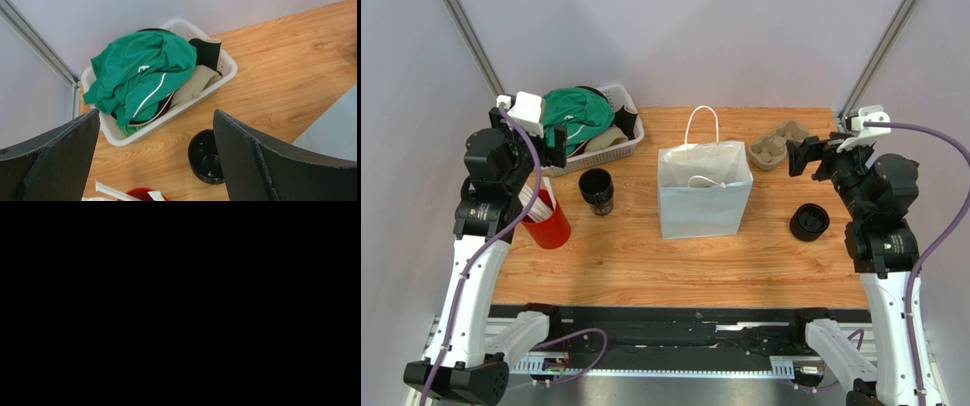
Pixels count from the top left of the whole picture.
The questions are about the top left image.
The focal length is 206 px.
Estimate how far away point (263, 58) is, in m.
0.61
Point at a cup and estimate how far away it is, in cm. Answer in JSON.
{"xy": [204, 156], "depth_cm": 43.9}
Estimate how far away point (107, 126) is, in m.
0.47
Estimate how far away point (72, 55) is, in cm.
67.0
